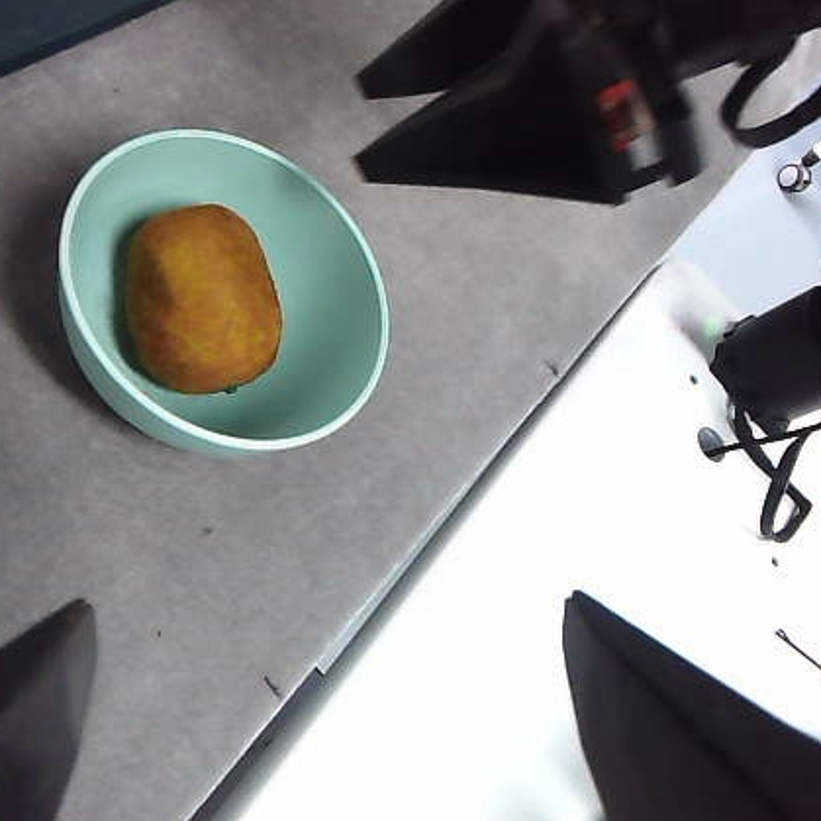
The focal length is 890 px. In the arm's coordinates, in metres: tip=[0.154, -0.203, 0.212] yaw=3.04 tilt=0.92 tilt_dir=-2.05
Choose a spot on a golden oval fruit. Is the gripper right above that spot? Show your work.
Golden oval fruit: pixel (202, 296)
Where the gripper would land: (66, 759)
Offset right in the image ≈ 0.017 m
Offset up in the image ≈ 0.145 m
Image right, in the arm's axes = (cos(yaw), sin(yaw)) = (cos(3.04), sin(3.04)) = (-0.995, 0.101)
Image up, in the arm's axes = (-sin(yaw), cos(yaw)) = (-0.101, -0.995)
Move = offset right × image right + offset up × image up = 0.017 × (-0.995, 0.101) + 0.145 × (-0.101, -0.995) = (-0.032, -0.143) m
Goal = tip + move = (0.154, -0.203) + (-0.032, -0.143) = (0.122, -0.346) m
Length of the move = √((-0.032)² + (-0.143)²) = 0.147 m
Lined up (within 0.02 m)? 0.147 ≥ 0.02, so no
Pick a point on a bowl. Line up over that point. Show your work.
Bowl: pixel (347, 355)
Where the gripper would land: (66, 759)
Offset right in the image ≈ 0.078 m
Offset up in the image ≈ 0.143 m
Image right, in the arm's axes = (cos(yaw), sin(yaw)) = (cos(3.04), sin(3.04)) = (-0.995, 0.101)
Image up, in the arm's axes = (-sin(yaw), cos(yaw)) = (-0.101, -0.995)
Move = offset right × image right + offset up × image up = 0.078 × (-0.995, 0.101) + 0.143 × (-0.101, -0.995) = (-0.092, -0.134) m
Goal = tip + move = (0.154, -0.203) + (-0.092, -0.134) = (0.062, -0.337) m
Length of the move = √((-0.092)² + (-0.134)²) = 0.163 m
Lined up before moving (within 0.02 m)? 0.163 ≥ 0.02, so no
